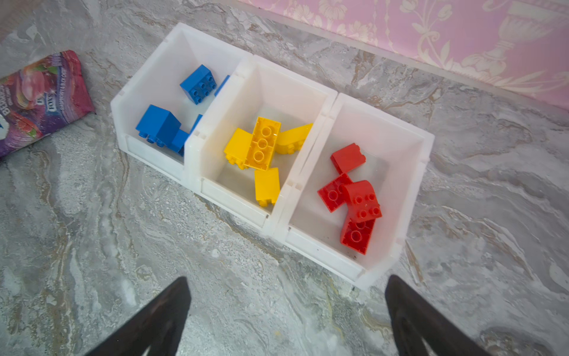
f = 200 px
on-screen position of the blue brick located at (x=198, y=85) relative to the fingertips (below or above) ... Above.
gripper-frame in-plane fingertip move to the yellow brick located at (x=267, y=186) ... Left 2.4 cm / down 4.0 cm.
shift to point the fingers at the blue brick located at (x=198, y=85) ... Left 13.6 cm / up 6.5 cm.
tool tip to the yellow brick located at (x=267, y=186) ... 16.9 cm.
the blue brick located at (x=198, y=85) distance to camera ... 30.9 cm.
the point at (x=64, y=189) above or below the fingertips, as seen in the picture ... Above.
